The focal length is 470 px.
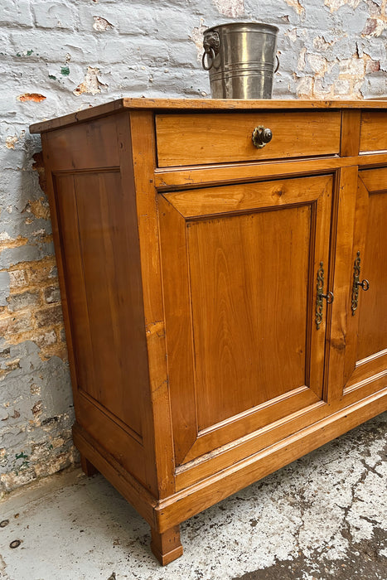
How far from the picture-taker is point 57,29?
159cm

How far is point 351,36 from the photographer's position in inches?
95.5

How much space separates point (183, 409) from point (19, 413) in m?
0.73

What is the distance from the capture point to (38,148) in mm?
1616

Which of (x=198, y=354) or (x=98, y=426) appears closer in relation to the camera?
(x=198, y=354)

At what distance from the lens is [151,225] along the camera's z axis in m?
1.16

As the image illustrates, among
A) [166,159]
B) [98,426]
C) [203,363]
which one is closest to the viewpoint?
[166,159]

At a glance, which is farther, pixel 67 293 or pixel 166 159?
pixel 67 293

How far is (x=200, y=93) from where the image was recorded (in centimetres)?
197

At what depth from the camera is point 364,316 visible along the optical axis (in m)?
1.77

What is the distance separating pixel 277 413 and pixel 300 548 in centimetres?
40

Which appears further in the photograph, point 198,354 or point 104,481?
point 104,481

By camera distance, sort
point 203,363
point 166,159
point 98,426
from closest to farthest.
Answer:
1. point 166,159
2. point 203,363
3. point 98,426

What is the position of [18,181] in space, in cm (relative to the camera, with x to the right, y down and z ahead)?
(-60, -37, 159)

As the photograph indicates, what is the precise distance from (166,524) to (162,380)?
1.40 ft

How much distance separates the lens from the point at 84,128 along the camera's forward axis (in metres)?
1.29

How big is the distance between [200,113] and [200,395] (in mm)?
784

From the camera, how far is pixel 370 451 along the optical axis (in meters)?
1.87

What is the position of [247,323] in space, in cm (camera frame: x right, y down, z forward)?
(17, 10, 144)

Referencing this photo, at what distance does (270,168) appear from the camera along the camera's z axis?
1.35 metres

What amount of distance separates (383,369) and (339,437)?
342 millimetres

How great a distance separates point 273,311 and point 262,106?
24.2 inches

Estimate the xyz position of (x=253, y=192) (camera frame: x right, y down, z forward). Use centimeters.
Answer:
(17, -28, 134)
